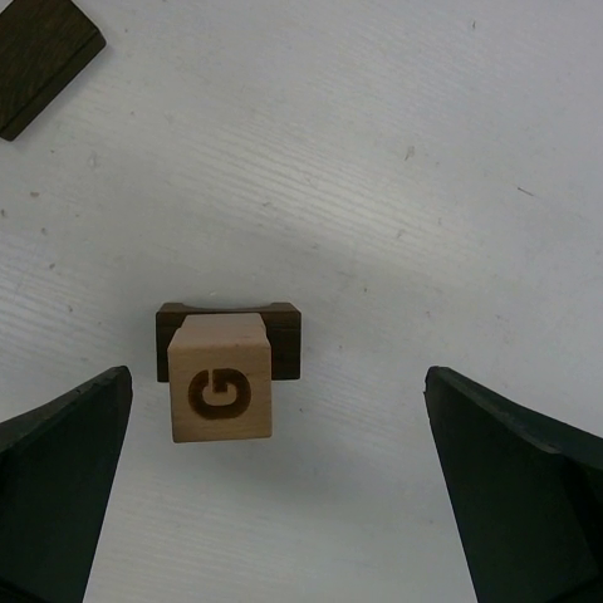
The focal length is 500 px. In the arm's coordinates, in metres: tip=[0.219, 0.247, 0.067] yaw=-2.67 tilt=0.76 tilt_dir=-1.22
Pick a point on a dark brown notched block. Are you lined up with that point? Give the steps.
Dark brown notched block: at (32, 50)
Spot straight below the gripper: (268, 337)
Error right in the image ≈ -0.091 m
Error up in the image ≈ 0.114 m
Image right, in the arm's axes = (cos(yaw), sin(yaw)) = (cos(-2.67), sin(-2.67)) = (-0.891, -0.454)
Image up, in the arm's axes = (-sin(yaw), cos(yaw)) = (0.454, -0.891)
Move = error right × image right + error up × image up = -0.091 × (-0.891, -0.454) + 0.114 × (0.454, -0.891) = (0.133, -0.060) m
Goal = tip + move = (0.219, 0.247) + (0.133, -0.060) = (0.352, 0.187) m
Distance to move = √(0.133² + (-0.060)²) = 0.146 m
Lined up (within 0.02 m)? 0.146 ≥ 0.02, so no
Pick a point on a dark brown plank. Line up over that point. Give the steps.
Dark brown plank: at (280, 317)
Spot straight below the gripper: (268, 337)
Error right in the image ≈ 0.005 m
Error up in the image ≈ 0.008 m
Image right, in the arm's axes = (cos(yaw), sin(yaw)) = (cos(-2.67), sin(-2.67)) = (-0.891, -0.454)
Image up, in the arm's axes = (-sin(yaw), cos(yaw)) = (0.454, -0.891)
Move = error right × image right + error up × image up = 0.005 × (-0.891, -0.454) + 0.008 × (0.454, -0.891) = (-0.001, -0.009) m
Goal = tip + move = (0.219, 0.247) + (-0.001, -0.009) = (0.218, 0.238) m
Distance to move = √((-0.001)² + (-0.009)²) = 0.009 m
Lined up before moving (within 0.02 m)? 0.009 < 0.02, so yes
